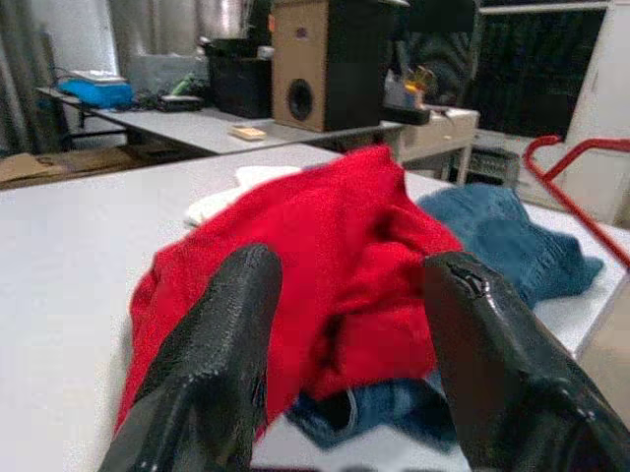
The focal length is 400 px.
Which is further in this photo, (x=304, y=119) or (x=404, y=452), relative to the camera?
(x=304, y=119)

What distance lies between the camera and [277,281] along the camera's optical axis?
0.10 meters

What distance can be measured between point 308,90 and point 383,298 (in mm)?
974

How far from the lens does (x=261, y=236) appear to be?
234 millimetres

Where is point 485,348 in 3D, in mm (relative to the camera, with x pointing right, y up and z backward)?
(28, -19, -66)

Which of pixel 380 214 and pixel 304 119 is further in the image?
pixel 304 119

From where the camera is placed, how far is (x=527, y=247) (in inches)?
13.44

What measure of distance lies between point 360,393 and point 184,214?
0.36 meters

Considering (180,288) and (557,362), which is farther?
(180,288)

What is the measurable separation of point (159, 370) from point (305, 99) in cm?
114.1

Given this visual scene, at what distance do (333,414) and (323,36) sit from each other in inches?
38.72

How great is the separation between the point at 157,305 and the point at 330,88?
0.96 m

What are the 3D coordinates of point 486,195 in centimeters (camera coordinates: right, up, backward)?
(16.6, 4.1, -38.5)

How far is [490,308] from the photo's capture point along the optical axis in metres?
0.07

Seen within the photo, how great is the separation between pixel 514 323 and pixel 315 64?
3.596ft

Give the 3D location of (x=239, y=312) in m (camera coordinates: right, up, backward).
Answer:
(-0.013, -0.013, -0.068)

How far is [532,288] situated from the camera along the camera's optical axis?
0.32 meters

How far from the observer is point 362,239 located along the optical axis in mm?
250

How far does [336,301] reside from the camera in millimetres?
223

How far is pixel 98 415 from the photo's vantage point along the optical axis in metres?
0.24

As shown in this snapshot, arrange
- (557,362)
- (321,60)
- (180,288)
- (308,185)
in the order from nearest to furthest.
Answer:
(557,362) < (180,288) < (308,185) < (321,60)

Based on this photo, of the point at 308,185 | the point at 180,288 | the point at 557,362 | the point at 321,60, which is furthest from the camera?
the point at 321,60

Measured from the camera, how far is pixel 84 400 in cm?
25.0
